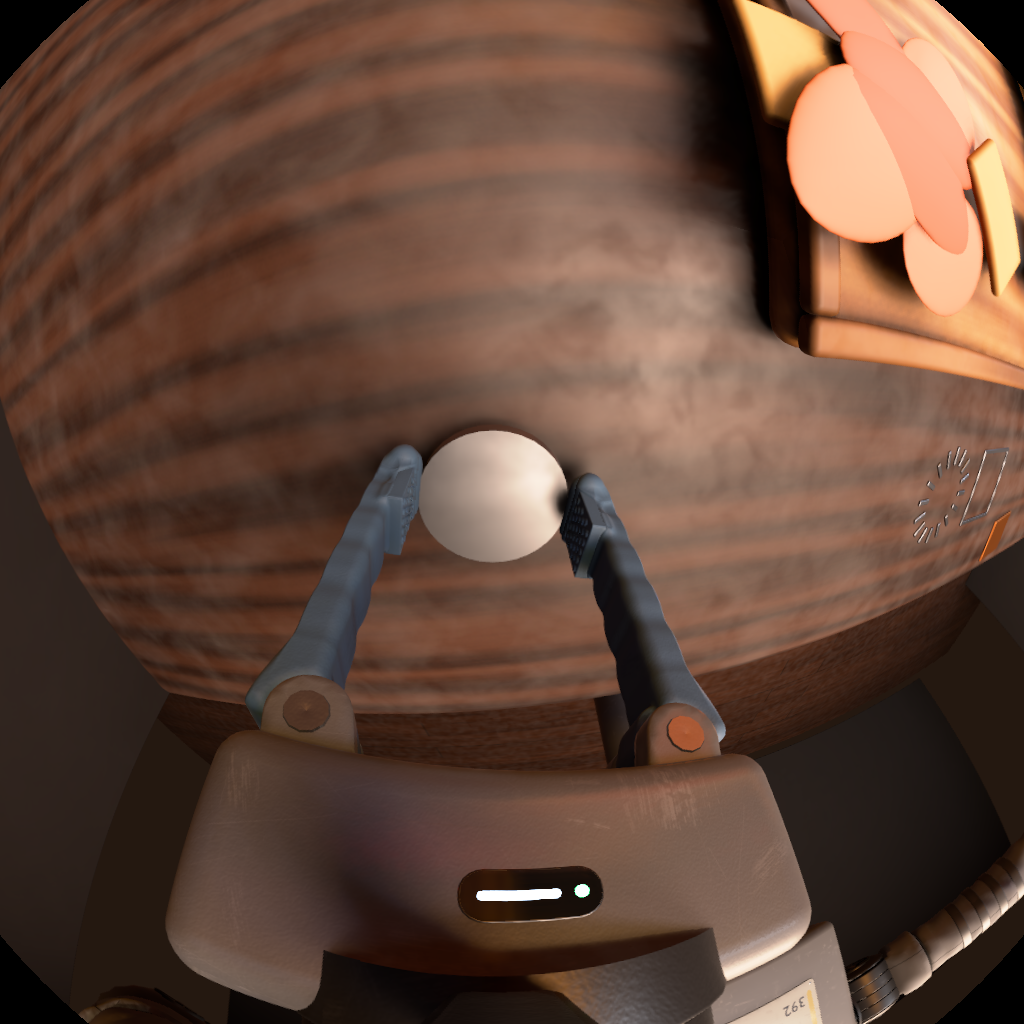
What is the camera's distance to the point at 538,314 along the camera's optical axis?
0.496 ft

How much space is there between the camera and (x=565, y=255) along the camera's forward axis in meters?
0.138

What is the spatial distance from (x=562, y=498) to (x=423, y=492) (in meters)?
0.061

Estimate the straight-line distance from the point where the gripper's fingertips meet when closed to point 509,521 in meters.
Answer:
0.015

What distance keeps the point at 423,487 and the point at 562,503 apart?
0.201 ft

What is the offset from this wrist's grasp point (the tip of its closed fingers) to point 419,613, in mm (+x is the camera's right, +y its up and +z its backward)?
(-48, -70, -57)

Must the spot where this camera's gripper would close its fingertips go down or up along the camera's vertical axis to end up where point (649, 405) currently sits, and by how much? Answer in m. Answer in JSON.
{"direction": "up", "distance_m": 0.041}

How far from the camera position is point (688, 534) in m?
0.211

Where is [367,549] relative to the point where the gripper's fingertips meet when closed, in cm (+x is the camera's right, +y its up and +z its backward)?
(-3.4, -1.9, 6.4)

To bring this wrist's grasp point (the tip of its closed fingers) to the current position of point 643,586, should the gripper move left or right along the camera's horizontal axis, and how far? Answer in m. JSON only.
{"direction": "right", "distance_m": 0.049}

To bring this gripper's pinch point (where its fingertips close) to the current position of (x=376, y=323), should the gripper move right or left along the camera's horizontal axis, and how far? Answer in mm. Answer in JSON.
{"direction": "left", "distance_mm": 49}

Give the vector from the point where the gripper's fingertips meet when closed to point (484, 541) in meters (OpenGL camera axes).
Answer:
(-0.005, -0.022, -0.009)

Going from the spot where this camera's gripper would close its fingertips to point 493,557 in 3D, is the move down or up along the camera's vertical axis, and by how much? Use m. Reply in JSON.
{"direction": "down", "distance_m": 0.030}

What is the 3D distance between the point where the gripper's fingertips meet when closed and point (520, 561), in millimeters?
54

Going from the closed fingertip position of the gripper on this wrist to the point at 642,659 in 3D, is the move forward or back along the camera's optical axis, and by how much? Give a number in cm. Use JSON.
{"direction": "back", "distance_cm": 8.0}

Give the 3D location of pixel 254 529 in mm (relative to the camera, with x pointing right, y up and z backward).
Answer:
(-148, -10, -198)

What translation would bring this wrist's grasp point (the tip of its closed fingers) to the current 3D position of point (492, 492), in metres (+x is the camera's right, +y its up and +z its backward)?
(0.000, 0.000, 0.004)

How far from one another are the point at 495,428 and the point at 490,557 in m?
0.063

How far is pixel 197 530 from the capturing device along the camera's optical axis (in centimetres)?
19.6

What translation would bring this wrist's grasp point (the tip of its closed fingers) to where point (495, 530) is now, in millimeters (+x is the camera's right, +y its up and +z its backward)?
(1, -16, -6)
